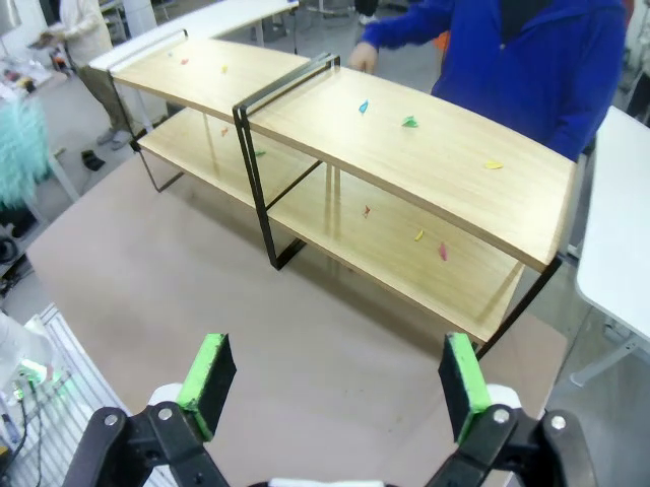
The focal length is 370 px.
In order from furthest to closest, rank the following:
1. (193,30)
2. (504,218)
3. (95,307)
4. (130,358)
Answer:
(193,30)
(95,307)
(130,358)
(504,218)

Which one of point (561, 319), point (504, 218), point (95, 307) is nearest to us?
point (504, 218)

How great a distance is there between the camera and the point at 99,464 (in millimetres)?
67

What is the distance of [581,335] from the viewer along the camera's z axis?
51.36 inches

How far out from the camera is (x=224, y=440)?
20.68 inches

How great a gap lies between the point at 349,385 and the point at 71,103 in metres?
3.595

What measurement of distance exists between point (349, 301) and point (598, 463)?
4.236 feet

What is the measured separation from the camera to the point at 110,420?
0.082 meters

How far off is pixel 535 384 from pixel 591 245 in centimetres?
40.8

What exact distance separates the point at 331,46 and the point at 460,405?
346.8 cm

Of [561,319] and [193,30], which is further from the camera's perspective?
[193,30]

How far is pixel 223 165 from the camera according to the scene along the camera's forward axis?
67.3 cm

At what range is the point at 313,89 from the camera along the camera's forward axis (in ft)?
1.601

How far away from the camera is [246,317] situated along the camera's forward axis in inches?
26.07

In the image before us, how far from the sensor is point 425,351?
610mm

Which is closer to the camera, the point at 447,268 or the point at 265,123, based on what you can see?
the point at 265,123

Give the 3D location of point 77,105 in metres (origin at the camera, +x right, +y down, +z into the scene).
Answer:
(-2.283, -1.346, 2.647)

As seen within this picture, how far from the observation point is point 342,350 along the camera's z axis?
61.9 cm

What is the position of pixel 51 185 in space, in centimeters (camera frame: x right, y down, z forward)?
(-195.0, -46.8, 206.6)

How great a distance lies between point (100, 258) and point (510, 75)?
0.967 m

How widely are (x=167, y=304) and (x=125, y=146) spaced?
6.509 feet

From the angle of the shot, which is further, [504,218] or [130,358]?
[130,358]

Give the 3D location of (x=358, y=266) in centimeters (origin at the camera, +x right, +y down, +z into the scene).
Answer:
(4.7, 2.2, 52.9)
